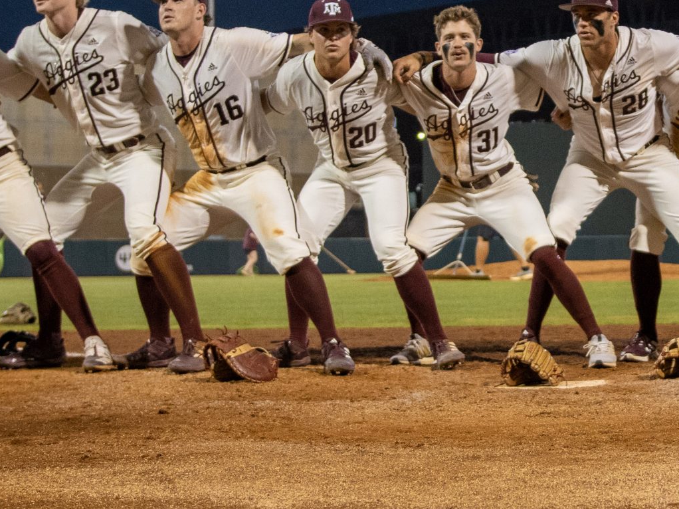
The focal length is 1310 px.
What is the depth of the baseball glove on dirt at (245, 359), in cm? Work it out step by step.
Edges: (204, 358), (275, 358)
Physical size ≈ 36.3 cm
Size in pixels = 275 - 204 = 71 px
Depth = focal length * physical size / size in pixels = 1310 * 36.3 / 71 = 669.8 cm
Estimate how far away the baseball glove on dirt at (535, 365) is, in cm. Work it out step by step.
Edges: (501, 370), (561, 370)
Physical size ≈ 29.9 cm
Size in pixels = 561 - 501 = 60 px
Depth = focal length * physical size / size in pixels = 1310 * 29.9 / 60 = 652.8 cm
